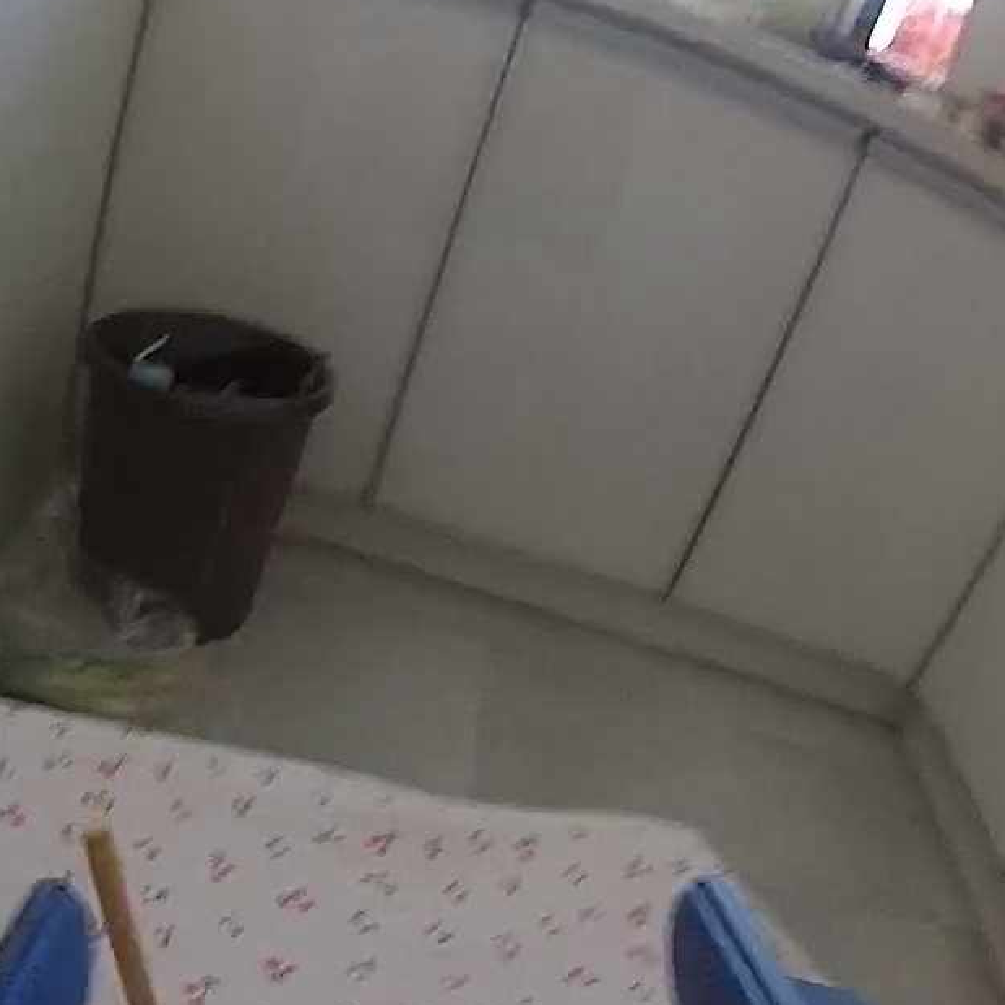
Width across the dark waste bin at pixel (202, 408), please. [centimetres]
=> Side to side, the width of the dark waste bin at pixel (202, 408) is about 21.4 centimetres.
The cherry-print cloth at pixel (382, 973) — depth? [centimetres]
=> The distance between the camera and the cherry-print cloth at pixel (382, 973) comes out to 46.7 centimetres.
